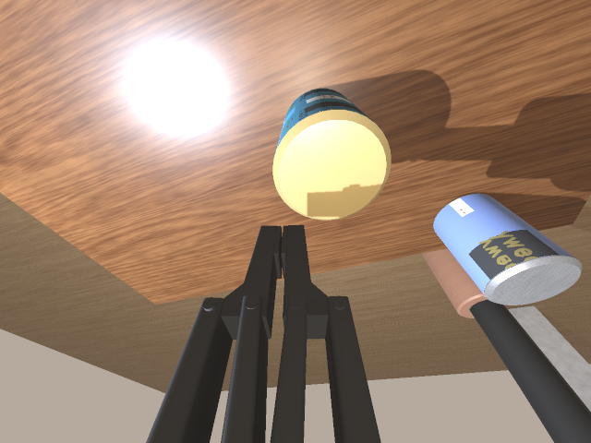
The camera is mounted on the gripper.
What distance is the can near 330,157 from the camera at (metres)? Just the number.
0.12
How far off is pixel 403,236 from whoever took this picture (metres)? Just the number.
0.30
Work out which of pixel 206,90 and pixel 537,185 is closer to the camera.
pixel 206,90
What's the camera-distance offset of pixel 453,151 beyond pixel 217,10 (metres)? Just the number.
0.06
